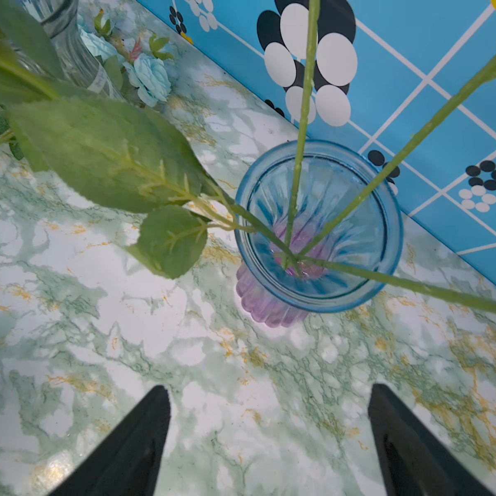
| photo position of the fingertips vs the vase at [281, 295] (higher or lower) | lower |
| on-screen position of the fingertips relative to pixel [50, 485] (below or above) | above |
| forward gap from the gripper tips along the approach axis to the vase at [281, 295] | 6.2 cm |
